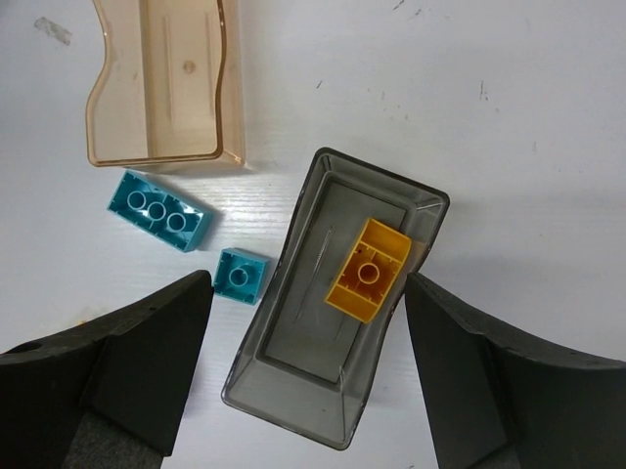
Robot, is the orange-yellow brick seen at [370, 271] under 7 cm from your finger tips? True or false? false
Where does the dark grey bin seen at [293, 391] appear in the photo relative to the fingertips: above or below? below
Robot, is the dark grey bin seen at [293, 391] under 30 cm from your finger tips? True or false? true
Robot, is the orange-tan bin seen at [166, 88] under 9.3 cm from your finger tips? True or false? false
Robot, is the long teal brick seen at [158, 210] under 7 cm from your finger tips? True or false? false
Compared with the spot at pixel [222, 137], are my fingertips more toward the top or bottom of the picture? bottom
